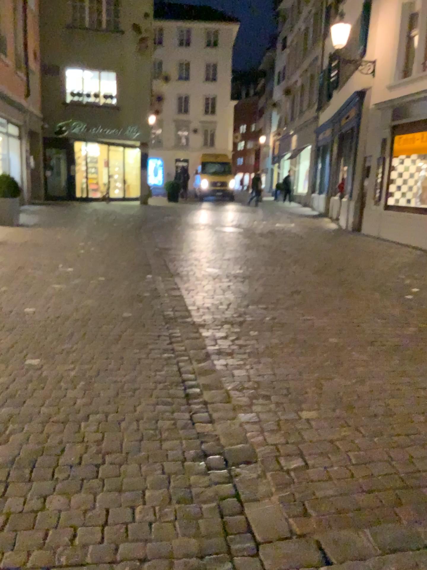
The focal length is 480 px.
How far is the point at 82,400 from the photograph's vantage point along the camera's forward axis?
2.69 m

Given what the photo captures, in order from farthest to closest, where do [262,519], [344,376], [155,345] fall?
[155,345]
[344,376]
[262,519]

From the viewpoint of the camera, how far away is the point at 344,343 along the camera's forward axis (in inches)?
152

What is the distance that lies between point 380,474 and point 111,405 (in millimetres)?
1441

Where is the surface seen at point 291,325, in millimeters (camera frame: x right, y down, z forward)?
(705, 415, 4258)

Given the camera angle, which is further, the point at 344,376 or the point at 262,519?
the point at 344,376

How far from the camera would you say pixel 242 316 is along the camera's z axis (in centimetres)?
444

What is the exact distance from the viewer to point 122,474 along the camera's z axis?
2080 mm

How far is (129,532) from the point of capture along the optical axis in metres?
1.76

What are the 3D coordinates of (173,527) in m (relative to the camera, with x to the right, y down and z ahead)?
(-0.15, 0.94, 1.80)

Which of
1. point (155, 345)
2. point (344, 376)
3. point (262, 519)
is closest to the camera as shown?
point (262, 519)

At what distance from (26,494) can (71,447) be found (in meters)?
0.34

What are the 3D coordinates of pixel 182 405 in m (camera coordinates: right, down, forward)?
(-0.18, 0.73, 2.76)

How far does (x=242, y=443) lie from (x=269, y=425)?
0.24 m

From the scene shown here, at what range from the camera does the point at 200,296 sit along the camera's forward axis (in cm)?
498

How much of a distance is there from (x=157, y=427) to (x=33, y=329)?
1.72 meters

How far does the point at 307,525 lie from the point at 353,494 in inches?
12.1

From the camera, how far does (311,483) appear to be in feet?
6.90

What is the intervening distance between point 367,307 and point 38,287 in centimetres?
339

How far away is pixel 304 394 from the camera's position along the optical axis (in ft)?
9.71

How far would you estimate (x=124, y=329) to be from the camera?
12.8ft

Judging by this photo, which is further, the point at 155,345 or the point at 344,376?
the point at 155,345
